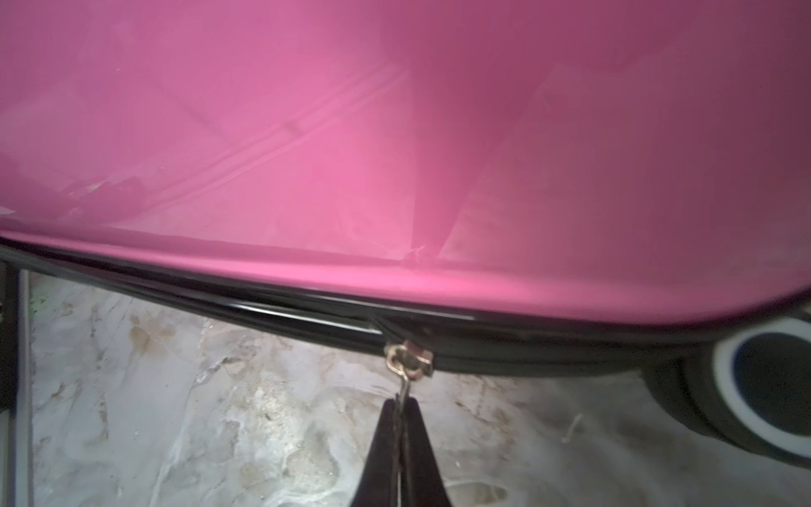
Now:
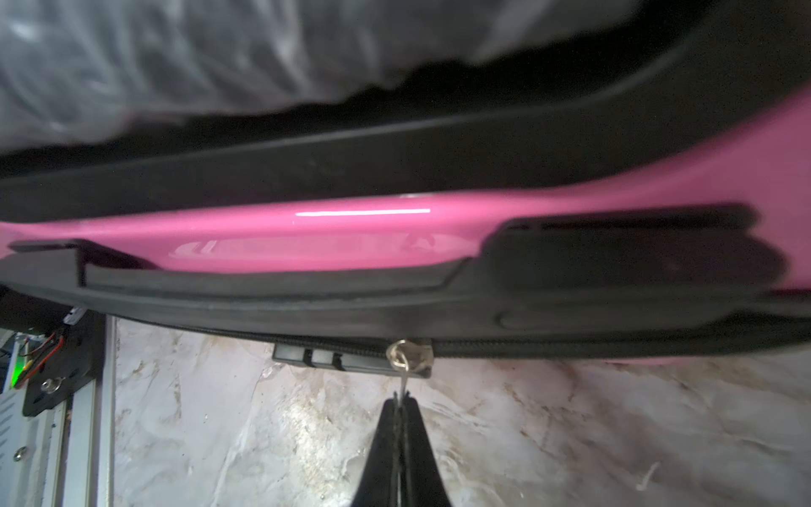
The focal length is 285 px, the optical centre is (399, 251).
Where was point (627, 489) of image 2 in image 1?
[554, 443]
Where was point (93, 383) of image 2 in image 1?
[6, 414]
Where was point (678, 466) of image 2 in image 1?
[598, 414]
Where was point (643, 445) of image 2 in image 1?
[568, 399]
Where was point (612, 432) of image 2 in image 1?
[540, 391]
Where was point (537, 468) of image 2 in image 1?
[472, 436]
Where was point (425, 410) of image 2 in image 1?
[364, 394]
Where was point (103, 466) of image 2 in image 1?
[20, 503]
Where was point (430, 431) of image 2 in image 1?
[369, 414]
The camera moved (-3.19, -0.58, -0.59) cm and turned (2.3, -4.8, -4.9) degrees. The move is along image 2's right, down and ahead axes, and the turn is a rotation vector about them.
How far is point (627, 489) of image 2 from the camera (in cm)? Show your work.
Match in image 1: (554, 443)
Lens distortion: small, but non-square pixels can throw off triangulation
Depth ≈ 14.8 cm
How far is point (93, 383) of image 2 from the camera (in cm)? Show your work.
Match in image 1: (6, 414)
Lens distortion: small, but non-square pixels can throw off triangulation
Depth ≈ 27.1 cm
